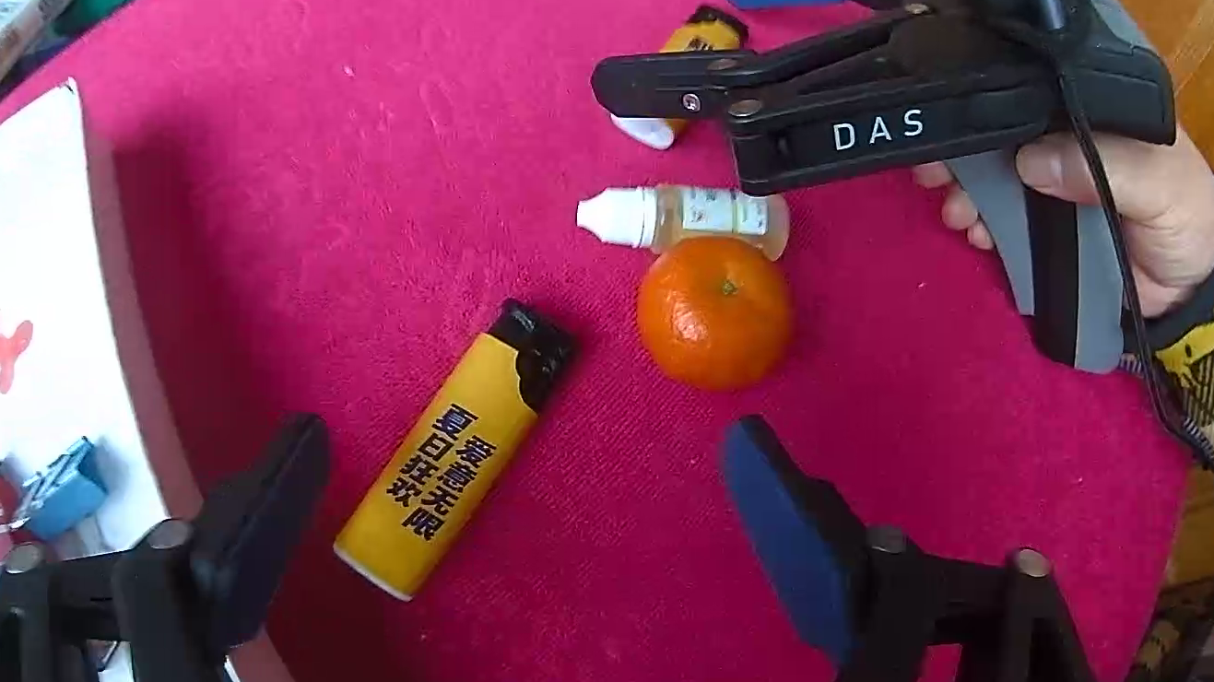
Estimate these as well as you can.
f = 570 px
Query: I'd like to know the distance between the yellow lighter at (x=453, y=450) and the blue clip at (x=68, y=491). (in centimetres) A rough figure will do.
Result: 11 centimetres.
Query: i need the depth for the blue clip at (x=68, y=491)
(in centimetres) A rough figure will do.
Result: 11 centimetres.
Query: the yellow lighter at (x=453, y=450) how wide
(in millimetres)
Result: 24 millimetres.
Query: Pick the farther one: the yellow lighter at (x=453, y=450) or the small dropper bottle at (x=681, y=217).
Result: The small dropper bottle.
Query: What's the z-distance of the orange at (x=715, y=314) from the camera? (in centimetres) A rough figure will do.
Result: 13 centimetres.
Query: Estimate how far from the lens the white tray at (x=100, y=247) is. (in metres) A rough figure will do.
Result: 0.12 metres.
